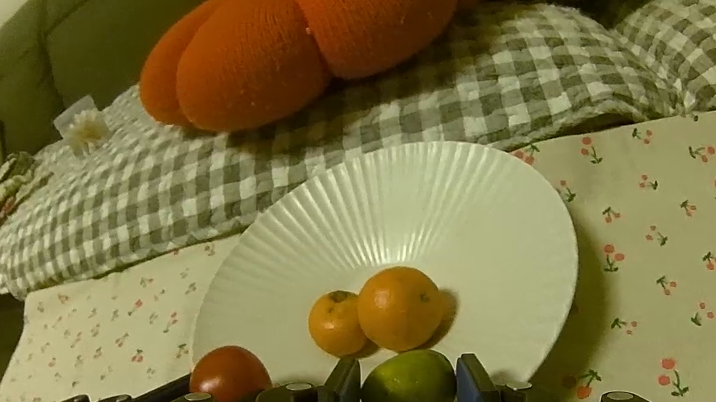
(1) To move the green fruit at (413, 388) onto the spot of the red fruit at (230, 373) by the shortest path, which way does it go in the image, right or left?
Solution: left
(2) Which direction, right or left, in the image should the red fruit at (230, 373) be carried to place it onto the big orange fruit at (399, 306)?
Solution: right
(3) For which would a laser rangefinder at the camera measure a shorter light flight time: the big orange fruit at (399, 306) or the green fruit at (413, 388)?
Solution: the green fruit
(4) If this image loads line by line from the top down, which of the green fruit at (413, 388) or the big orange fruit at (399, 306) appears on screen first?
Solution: the big orange fruit
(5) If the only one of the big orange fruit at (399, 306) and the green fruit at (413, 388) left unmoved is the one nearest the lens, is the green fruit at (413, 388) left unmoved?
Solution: yes
